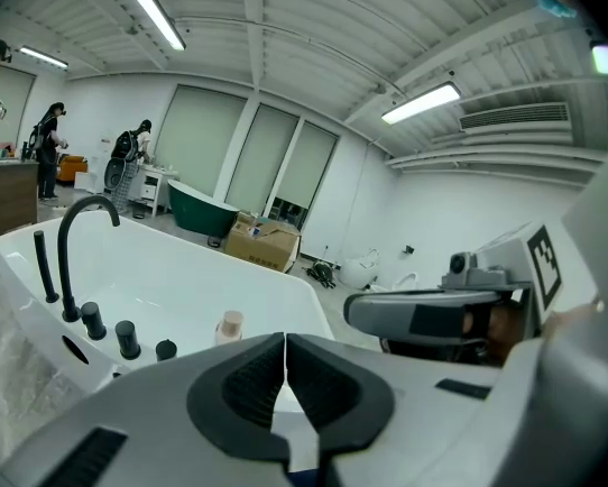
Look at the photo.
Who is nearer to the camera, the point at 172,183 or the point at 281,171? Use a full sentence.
The nearer to the camera, of the point at 172,183 and the point at 281,171, is the point at 172,183.
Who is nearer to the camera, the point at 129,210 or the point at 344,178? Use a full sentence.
The nearer to the camera, of the point at 129,210 and the point at 344,178, is the point at 129,210.
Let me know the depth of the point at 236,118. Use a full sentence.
In camera coordinates, the point at 236,118 has a depth of 274 centimeters.
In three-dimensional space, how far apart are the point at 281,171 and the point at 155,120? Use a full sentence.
The real-world distance between the point at 281,171 and the point at 155,120 is approximately 288 centimeters.
